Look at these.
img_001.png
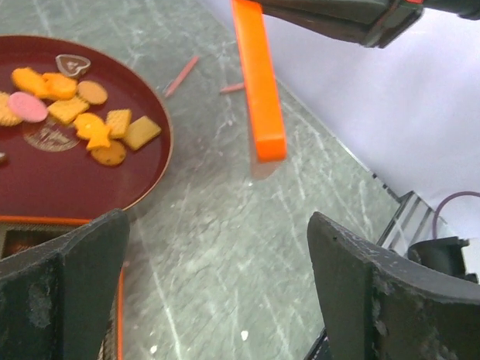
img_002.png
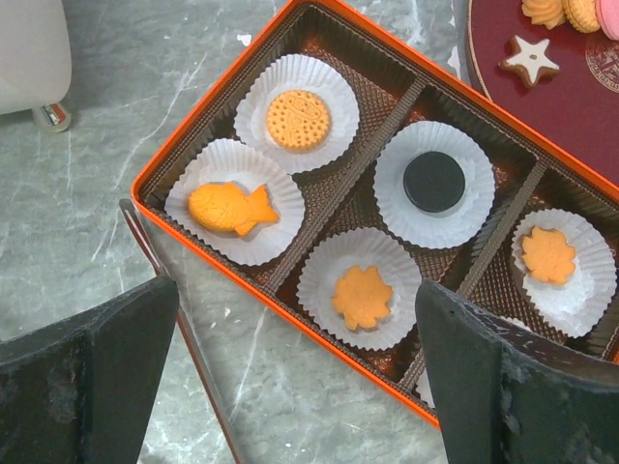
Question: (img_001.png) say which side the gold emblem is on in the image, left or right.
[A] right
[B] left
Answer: B

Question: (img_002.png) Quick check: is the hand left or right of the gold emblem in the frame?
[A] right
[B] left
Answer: B

